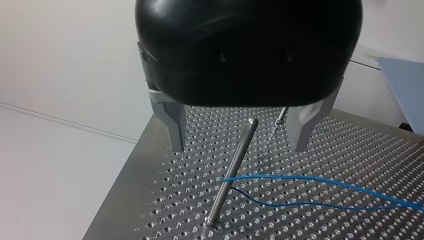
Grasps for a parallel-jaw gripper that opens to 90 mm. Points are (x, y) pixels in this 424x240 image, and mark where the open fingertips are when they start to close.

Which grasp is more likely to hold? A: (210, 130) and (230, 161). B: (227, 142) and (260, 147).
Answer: B

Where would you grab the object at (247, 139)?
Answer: [[224, 137], [261, 151]]

